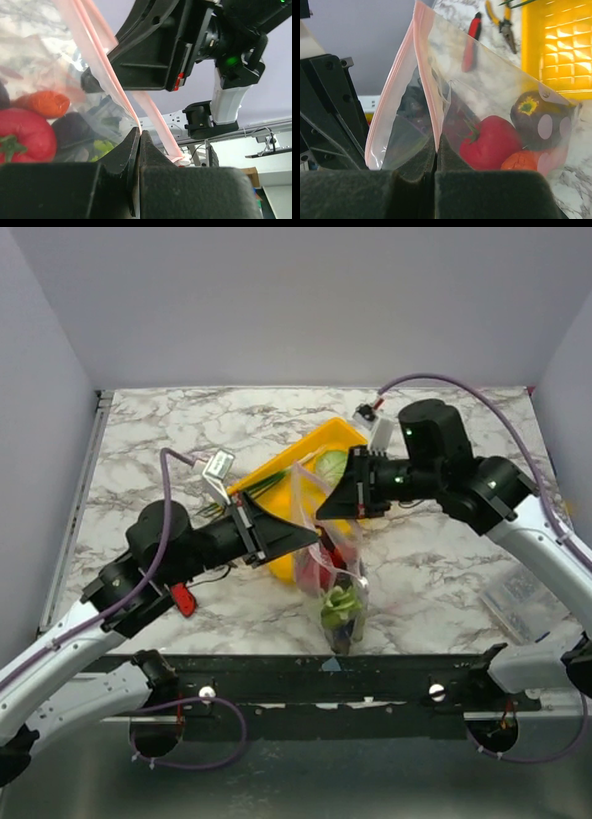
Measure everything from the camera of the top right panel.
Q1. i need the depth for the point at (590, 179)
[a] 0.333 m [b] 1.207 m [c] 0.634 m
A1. a

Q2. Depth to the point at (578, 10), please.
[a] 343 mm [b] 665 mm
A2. a

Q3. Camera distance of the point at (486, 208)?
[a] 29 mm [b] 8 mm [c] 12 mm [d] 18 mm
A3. a

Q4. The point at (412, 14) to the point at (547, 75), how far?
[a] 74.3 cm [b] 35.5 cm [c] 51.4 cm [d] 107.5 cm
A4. c

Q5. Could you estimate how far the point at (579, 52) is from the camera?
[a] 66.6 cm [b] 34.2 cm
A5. b

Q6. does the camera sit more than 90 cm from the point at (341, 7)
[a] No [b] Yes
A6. a

